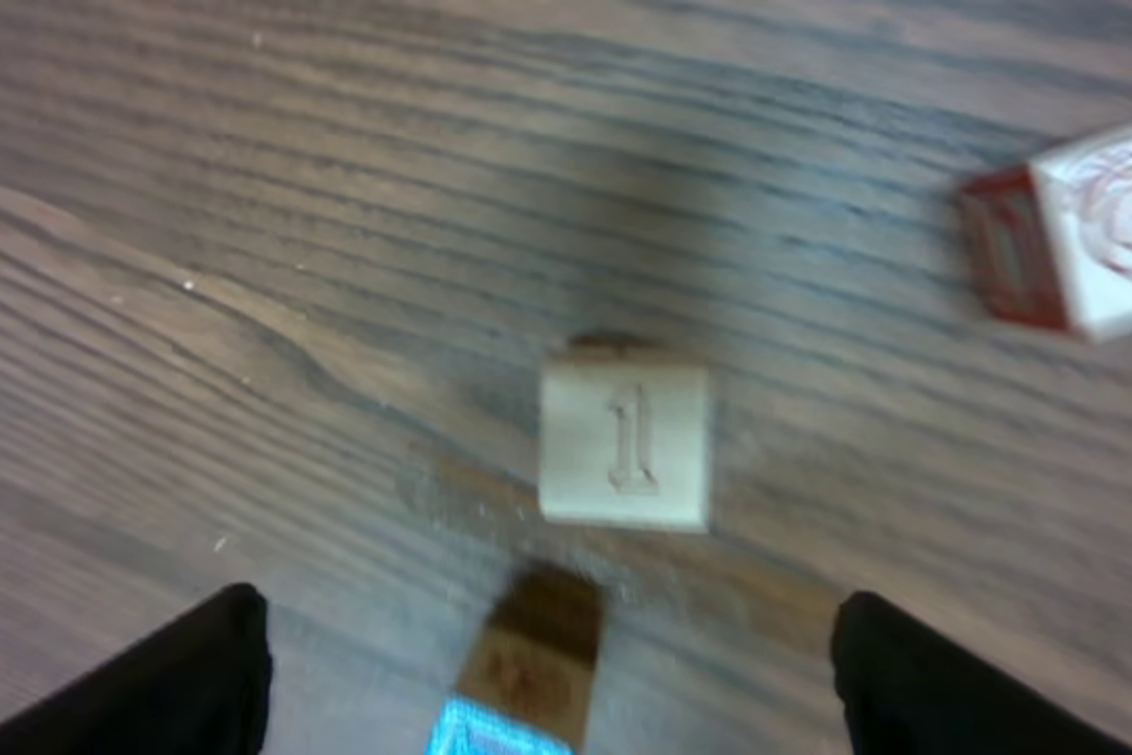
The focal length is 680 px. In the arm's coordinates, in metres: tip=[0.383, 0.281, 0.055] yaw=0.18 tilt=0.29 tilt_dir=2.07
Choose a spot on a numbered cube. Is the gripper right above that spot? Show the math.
Numbered cube: pixel (627, 399)
Where the gripper would land: (584, 539)
Gap right in the image ≈ 0.007 m
Gap up in the image ≈ 0.026 m
Image right, in the arm's axes = (cos(yaw), sin(yaw)) = (cos(0.18), sin(0.18)) = (0.984, 0.179)
Image up, in the arm's axes = (-sin(yaw), cos(yaw)) = (-0.179, 0.984)
Move = gap right · image right + gap up · image up = 0.007 · (0.984, 0.179) + 0.026 · (-0.179, 0.984) = (0.002, 0.027) m
New position = tip + move = (0.383, 0.281) + (0.002, 0.027) = (0.385, 0.308) m
Distance to move = √(0.002² + 0.027²) = 0.027 m
Lined up (within 0.02 m)? 0.027 ≥ 0.02, so no
